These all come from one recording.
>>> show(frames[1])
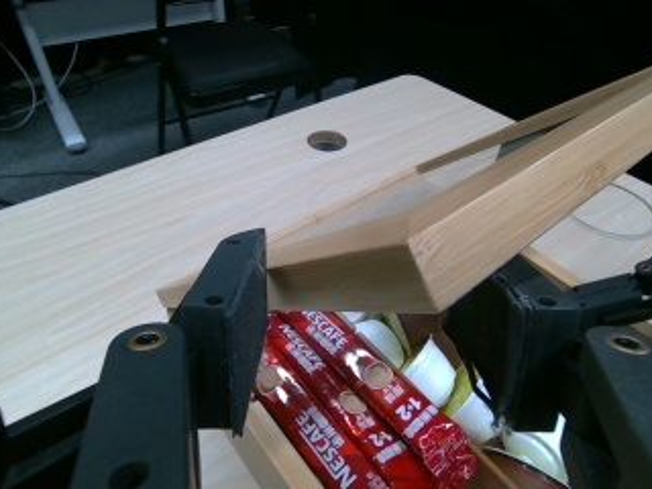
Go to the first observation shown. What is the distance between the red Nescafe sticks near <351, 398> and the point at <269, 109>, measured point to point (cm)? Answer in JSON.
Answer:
{"estimate_cm": 164}
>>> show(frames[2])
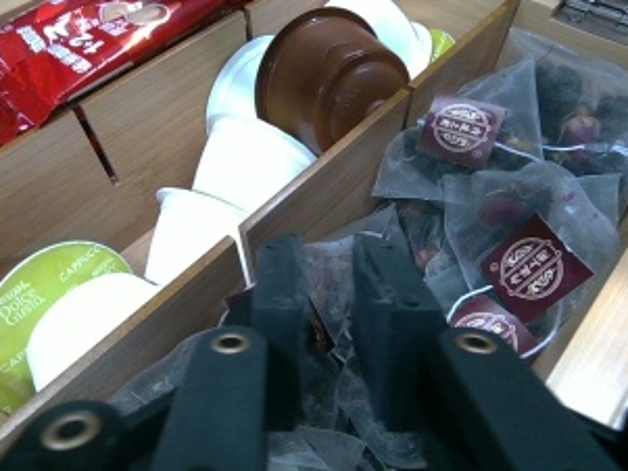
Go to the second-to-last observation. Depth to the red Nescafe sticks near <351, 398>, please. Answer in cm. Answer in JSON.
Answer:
{"estimate_cm": 22}
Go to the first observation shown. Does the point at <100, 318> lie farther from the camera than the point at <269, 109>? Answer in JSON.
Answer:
{"estimate": false}
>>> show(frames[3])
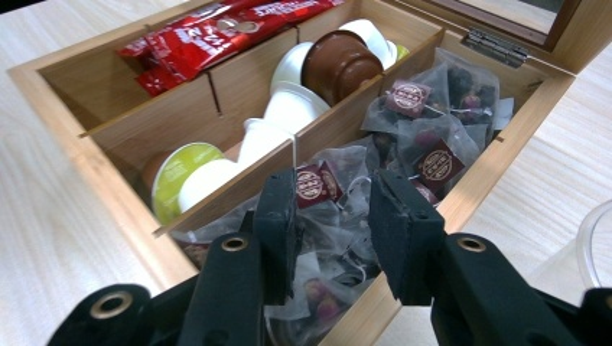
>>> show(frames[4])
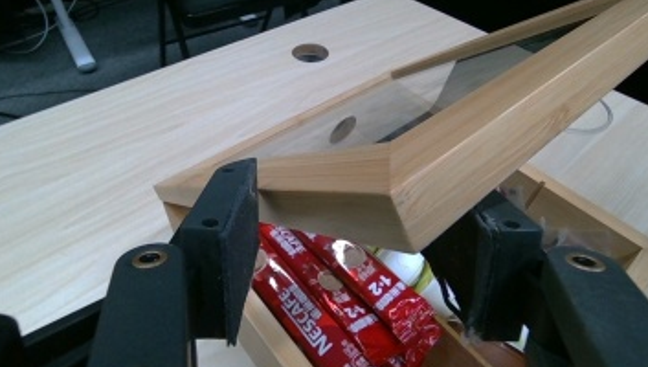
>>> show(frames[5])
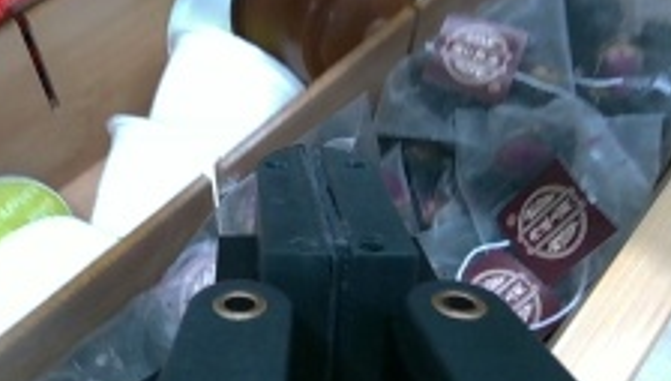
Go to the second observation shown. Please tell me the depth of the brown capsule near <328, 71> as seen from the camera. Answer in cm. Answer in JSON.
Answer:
{"estimate_cm": 14}
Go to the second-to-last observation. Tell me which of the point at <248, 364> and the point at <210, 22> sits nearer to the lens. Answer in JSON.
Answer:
{"estimate": "point at <248, 364>"}
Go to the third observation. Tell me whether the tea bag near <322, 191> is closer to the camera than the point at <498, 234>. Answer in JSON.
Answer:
{"estimate": true}
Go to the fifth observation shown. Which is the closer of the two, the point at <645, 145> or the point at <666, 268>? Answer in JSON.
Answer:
{"estimate": "point at <666, 268>"}
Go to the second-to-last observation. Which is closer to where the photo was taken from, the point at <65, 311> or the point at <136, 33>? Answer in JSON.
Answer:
{"estimate": "point at <65, 311>"}
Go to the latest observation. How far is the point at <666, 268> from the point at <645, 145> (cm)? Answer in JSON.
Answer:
{"estimate_cm": 5}
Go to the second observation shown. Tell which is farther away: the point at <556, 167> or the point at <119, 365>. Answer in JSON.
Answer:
{"estimate": "point at <556, 167>"}
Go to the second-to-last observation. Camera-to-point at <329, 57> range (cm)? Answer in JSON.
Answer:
{"estimate_cm": 53}
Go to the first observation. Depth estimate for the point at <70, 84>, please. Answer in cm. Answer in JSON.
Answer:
{"estimate_cm": 199}
